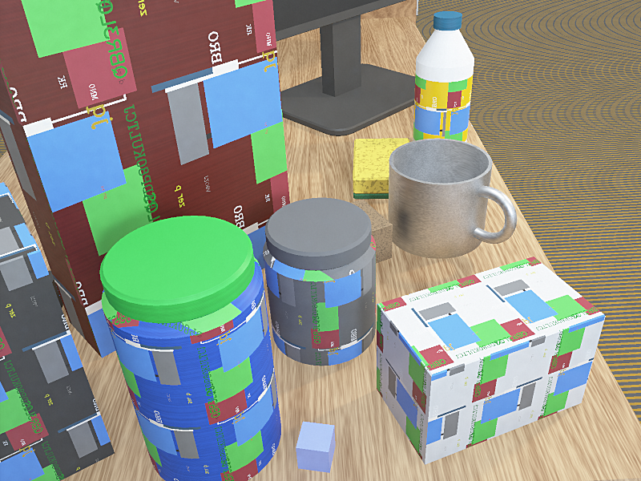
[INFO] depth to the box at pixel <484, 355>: 351mm
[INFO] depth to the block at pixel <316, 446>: 376mm
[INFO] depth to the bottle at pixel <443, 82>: 674mm
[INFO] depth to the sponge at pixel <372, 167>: 663mm
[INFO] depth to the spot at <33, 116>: 371mm
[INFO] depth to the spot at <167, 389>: 320mm
